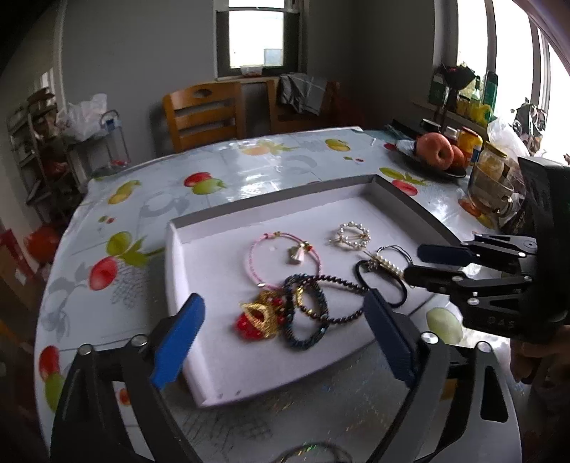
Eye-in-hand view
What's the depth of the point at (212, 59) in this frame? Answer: It's 84.6 centimeters away.
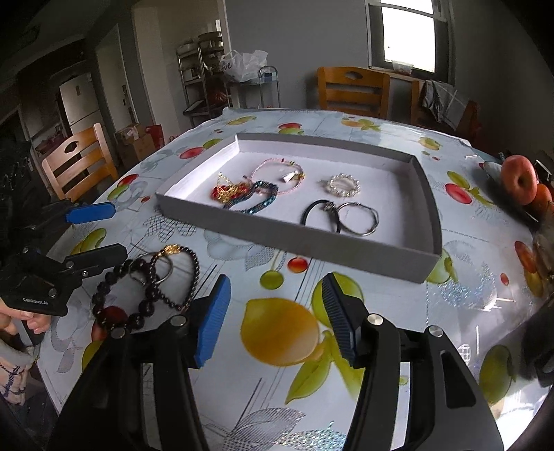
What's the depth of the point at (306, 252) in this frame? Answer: It's 17.7 centimeters away.
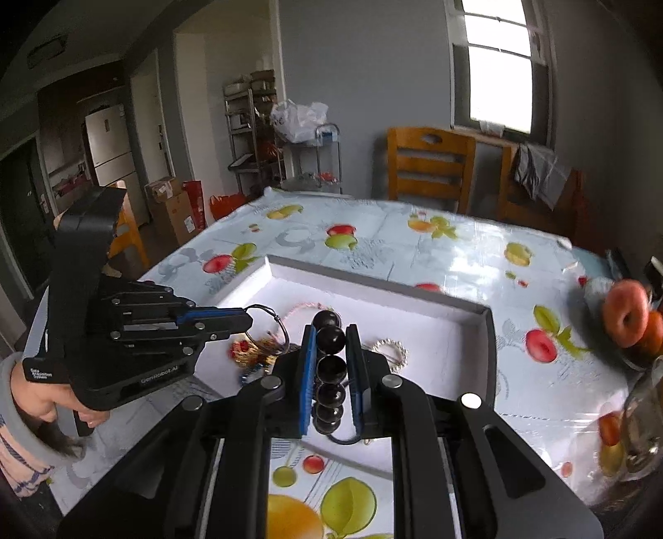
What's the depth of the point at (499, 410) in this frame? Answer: It's 17.1 centimeters away.
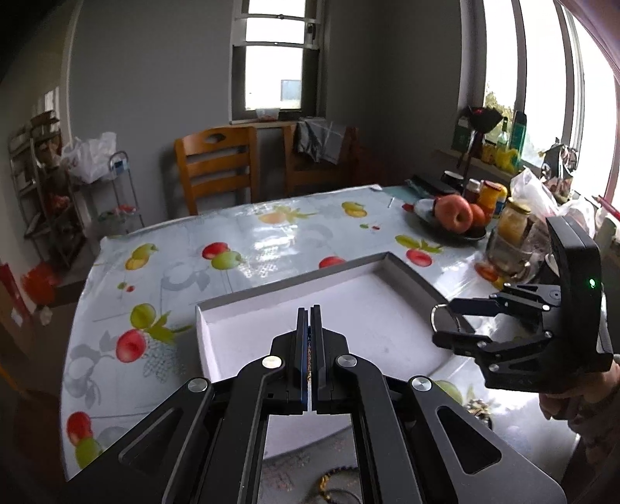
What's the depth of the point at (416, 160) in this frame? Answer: It's 110.1 centimeters away.
